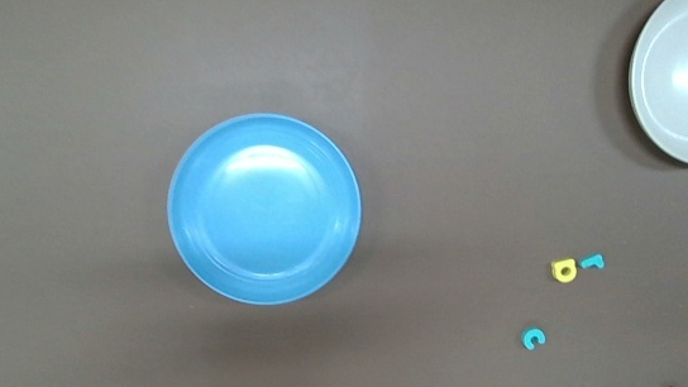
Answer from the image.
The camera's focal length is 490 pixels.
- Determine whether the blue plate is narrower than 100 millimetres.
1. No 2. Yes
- 1
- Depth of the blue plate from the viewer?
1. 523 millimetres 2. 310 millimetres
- 1
